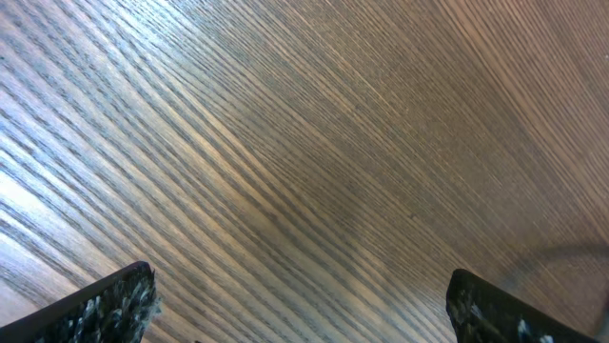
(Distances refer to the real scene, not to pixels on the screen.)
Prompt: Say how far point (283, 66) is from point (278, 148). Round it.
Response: Estimated: 4cm.

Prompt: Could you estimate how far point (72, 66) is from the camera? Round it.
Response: Roughly 13cm from the viewpoint.

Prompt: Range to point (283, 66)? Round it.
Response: Estimated at 15cm.

